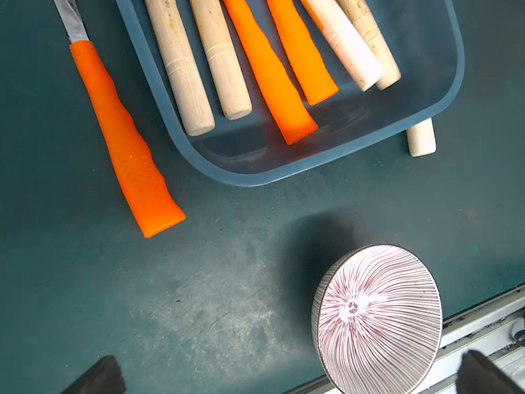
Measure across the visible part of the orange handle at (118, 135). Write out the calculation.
Actual size ≈ 14.5 cm
Endpoints: (71, 44), (166, 229)
Size in the image = √((166 - 71)² + (229 - 44)²) = 208 px
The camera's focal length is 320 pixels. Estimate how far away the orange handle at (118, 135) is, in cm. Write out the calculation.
Distance from the camera = focal length · actual size / size in the image = 320 · 14.5 / 208 = 22.3 cm
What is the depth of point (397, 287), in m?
0.28
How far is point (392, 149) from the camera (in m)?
0.32
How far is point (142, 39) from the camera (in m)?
0.19
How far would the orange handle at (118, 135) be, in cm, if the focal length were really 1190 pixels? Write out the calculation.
Distance from the camera = focal length · actual size / size in the image = 1190 · 14.5 / 208 = 83.0 cm
